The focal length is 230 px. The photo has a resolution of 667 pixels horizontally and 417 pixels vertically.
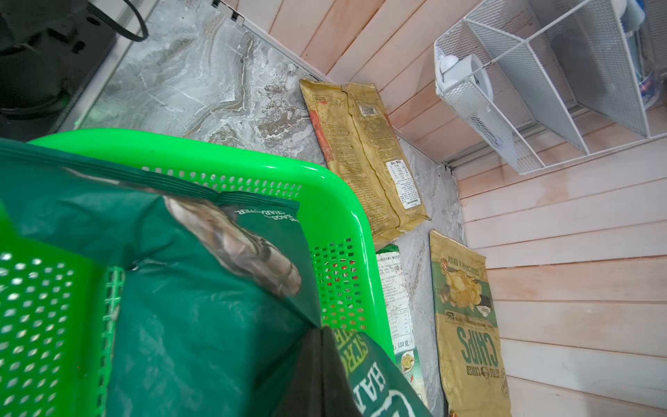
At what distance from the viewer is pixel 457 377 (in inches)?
15.74

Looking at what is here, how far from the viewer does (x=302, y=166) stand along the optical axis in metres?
0.214

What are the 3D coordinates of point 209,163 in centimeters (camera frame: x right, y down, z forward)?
(-8.0, -2.8, 16.8)

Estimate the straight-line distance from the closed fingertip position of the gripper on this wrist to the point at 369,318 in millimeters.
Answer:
150

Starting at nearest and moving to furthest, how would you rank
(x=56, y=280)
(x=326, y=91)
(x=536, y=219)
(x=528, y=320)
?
(x=56, y=280), (x=326, y=91), (x=528, y=320), (x=536, y=219)

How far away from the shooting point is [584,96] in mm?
412

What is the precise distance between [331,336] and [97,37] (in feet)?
1.061

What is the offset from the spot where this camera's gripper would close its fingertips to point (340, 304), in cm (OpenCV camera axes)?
(2.2, 4.9, 15.5)

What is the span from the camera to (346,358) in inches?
3.99

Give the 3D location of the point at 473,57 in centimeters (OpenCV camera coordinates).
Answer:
(26.4, -23.6, 39.9)

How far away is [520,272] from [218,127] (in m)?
0.667

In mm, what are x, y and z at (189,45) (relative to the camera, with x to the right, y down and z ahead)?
(-167, -191, 298)

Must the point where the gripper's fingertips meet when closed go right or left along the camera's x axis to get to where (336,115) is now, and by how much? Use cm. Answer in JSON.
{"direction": "right", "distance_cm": 2.9}

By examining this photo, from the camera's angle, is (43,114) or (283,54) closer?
(43,114)

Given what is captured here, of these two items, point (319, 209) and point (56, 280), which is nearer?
point (56, 280)

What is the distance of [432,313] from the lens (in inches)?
16.54

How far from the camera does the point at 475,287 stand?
0.522 meters

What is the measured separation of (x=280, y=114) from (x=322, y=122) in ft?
0.247

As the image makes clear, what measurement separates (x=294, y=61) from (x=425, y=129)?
1.168ft

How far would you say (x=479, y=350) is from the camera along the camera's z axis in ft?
1.514

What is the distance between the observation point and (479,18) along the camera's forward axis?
378mm

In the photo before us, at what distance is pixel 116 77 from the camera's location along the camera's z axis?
0.239 meters

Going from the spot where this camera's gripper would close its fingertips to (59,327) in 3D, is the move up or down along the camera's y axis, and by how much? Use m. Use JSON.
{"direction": "down", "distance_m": 0.028}

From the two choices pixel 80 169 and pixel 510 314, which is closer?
pixel 80 169

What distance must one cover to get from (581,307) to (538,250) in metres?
0.116

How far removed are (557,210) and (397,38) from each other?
485 mm

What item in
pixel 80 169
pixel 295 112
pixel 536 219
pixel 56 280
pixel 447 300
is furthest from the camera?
pixel 536 219
